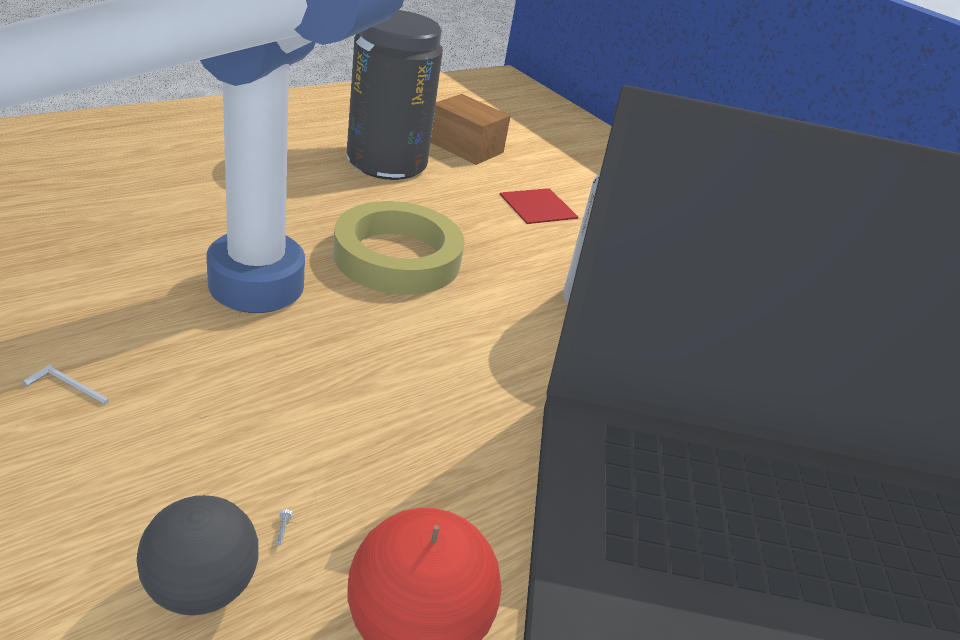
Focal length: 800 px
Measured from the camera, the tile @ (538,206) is 80.1 cm away.
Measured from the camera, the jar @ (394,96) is 74.2 cm away.
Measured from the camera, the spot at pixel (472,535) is 38.7 cm away.
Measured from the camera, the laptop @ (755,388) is 54.6 cm away.
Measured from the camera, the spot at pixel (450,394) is 56.1 cm away.
